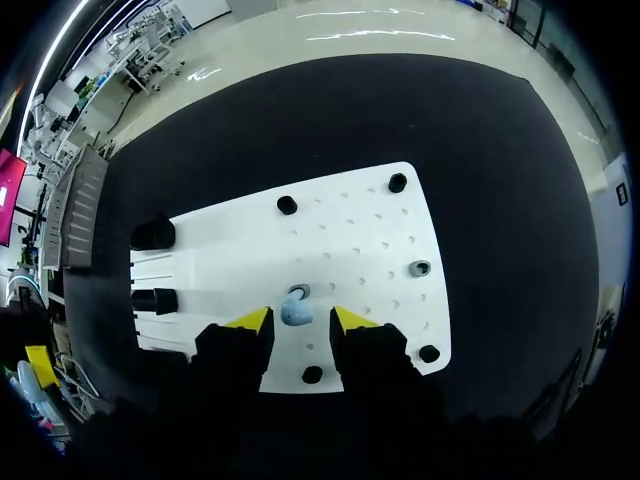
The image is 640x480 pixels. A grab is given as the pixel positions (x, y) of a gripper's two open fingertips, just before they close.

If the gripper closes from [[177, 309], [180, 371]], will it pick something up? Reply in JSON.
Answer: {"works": false, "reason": "finger_hits_object"}

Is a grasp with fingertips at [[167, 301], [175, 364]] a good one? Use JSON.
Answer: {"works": false, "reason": "finger_hits_object"}

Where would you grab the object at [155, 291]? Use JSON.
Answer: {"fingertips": [[174, 334], [175, 267]]}

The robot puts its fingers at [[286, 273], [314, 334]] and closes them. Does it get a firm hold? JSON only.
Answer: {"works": true}

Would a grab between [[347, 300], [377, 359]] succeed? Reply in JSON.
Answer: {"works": false, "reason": "misses"}

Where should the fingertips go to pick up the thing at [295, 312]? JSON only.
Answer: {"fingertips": [[276, 315], [326, 289]]}

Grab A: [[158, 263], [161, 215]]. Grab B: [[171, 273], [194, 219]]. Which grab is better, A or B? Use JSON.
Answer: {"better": "A", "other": "misses"}

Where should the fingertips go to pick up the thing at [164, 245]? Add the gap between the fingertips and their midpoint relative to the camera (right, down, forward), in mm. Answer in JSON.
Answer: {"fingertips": [[156, 271], [161, 209]], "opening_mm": 64, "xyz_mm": [-149, 5, 172]}

